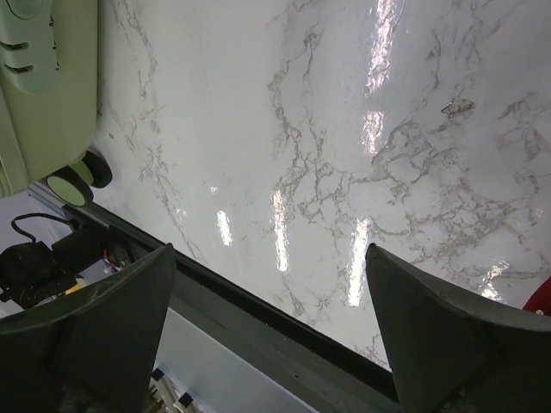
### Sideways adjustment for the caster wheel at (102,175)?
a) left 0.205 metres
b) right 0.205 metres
a

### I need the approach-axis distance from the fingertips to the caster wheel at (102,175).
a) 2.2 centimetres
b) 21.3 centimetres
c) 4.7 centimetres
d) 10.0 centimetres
b

